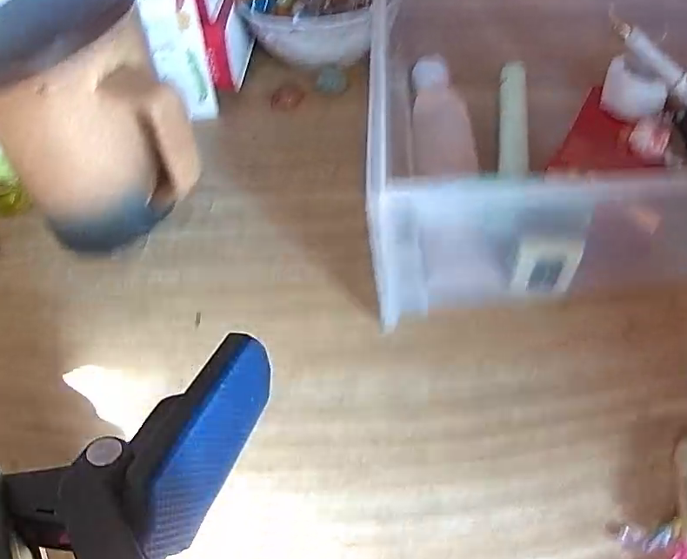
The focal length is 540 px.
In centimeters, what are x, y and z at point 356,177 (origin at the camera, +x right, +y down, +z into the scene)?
(0.6, -5.2, 26.9)

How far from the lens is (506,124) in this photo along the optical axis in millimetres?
254

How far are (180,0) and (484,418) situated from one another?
248mm

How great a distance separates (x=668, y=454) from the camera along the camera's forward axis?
0.169 m

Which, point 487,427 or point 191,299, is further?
point 191,299

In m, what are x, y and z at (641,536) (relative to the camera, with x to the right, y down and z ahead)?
(0.097, 0.098, 0.154)

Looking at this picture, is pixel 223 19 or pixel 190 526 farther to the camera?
pixel 223 19

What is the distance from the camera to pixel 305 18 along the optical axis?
27.0 centimetres

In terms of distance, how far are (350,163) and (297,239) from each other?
55mm

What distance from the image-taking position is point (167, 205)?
240 mm

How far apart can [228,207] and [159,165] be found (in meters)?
0.045

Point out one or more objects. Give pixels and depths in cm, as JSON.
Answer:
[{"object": "light wooden desk", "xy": [484, 454], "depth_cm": 18.3}]

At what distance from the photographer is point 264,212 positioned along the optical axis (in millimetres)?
261

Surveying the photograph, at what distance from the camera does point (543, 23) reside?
257 millimetres

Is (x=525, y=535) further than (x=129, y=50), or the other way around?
(x=129, y=50)

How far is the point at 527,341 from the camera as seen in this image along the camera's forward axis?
206mm

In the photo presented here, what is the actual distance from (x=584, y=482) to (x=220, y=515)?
0.435ft

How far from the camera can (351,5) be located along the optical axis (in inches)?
10.46
